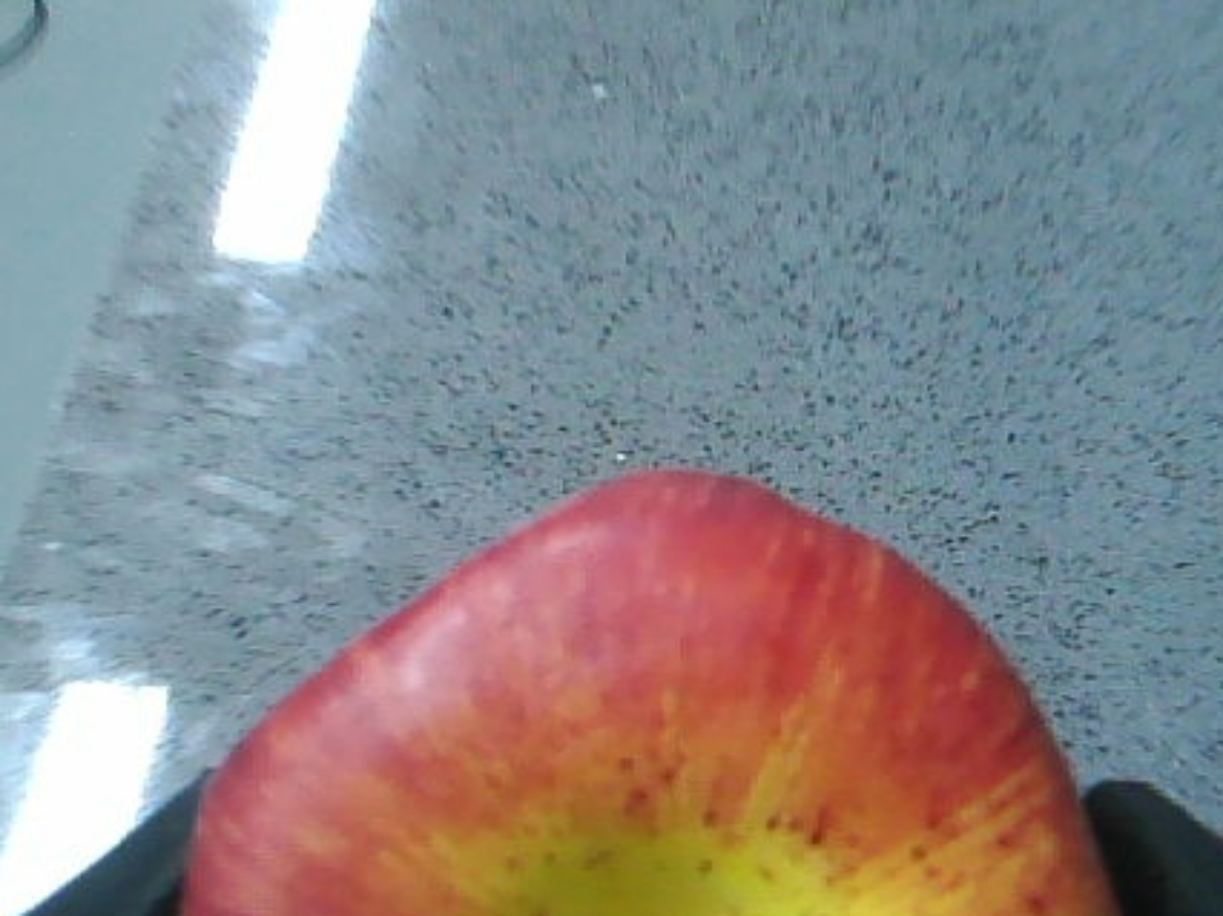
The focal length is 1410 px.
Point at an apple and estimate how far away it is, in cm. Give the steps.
Location: (647, 911)
Endpoints: (190, 864), (1098, 864)
Size in pixels = 1098 - 190 = 908 px
Physical size ≈ 6.1 cm
Distance = focal length · physical size / size in pixels = 1410 · 6.1 / 908 = 9.5 cm
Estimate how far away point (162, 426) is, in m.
0.37
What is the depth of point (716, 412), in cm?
36.9
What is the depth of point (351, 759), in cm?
9.3
